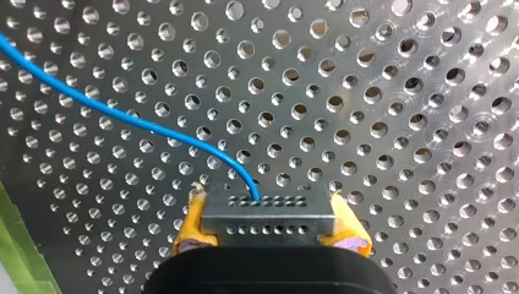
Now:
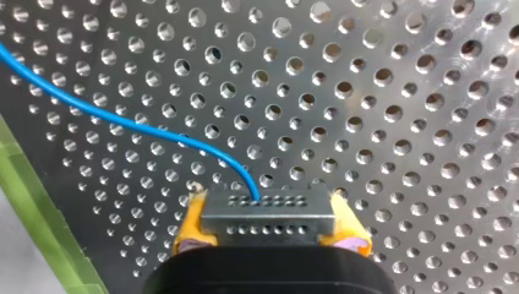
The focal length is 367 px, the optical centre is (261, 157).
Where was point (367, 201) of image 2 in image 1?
hidden
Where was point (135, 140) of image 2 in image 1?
[97, 142]
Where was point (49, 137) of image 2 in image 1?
[11, 132]
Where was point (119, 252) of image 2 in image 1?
[74, 251]
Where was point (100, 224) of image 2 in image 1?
[57, 222]
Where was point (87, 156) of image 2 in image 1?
[48, 154]
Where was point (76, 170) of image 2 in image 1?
[36, 167]
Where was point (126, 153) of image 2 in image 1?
[88, 154]
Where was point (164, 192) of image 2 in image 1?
[123, 195]
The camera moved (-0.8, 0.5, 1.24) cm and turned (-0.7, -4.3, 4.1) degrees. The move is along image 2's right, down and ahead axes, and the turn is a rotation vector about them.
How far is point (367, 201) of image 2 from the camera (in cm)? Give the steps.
In image 1: hidden, so can't triangulate
Estimated depth ≈ 21.9 cm
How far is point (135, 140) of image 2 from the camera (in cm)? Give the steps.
In image 1: (97, 142)
Lens distortion: small
Without the rotation = (97, 142) rotated by (0.7, 4.3, -4.1) degrees = (128, 148)
Parallax in y = 148 − 140 = 8 px, too small to triangulate
Estimated depth ≈ 23.6 cm
